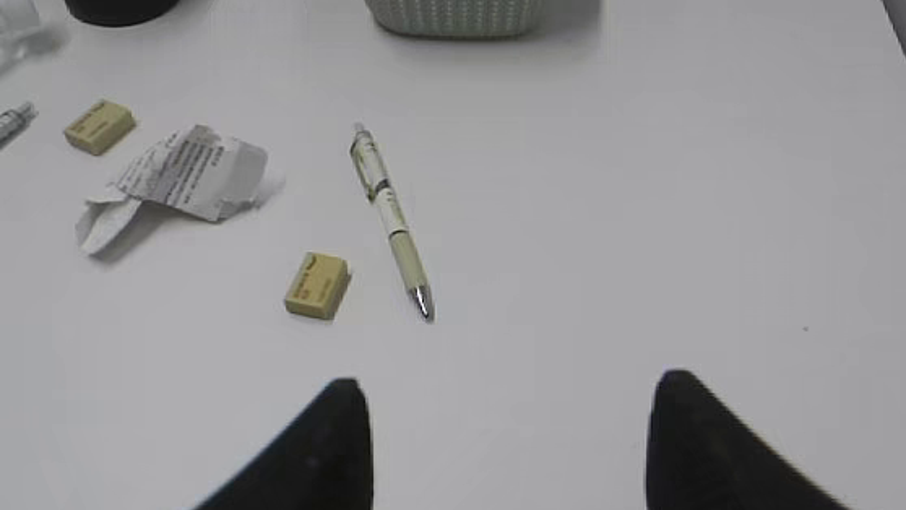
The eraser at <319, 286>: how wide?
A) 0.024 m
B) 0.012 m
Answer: A
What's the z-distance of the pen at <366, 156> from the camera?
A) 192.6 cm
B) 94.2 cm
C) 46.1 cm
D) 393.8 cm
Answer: C
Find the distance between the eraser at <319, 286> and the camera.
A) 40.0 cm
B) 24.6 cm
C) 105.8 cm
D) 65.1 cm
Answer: A
